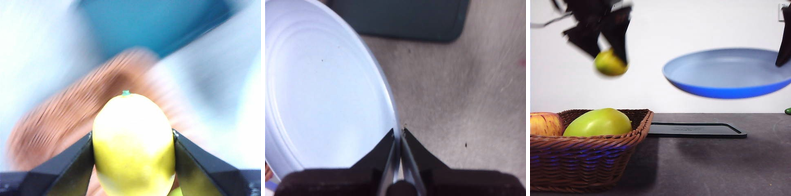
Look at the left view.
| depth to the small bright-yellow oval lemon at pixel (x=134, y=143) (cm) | 9.7 |
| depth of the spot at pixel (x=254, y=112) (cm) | 31.1 |
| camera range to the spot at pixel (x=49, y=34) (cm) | 30.7 |
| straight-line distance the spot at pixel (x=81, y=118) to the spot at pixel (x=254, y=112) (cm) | 28.2 |
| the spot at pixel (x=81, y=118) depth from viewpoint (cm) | 27.8 |
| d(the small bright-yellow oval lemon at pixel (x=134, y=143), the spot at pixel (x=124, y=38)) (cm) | 24.7 |
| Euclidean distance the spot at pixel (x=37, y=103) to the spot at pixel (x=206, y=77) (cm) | 27.8 |
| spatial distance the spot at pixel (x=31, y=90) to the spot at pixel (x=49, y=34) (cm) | 9.6 |
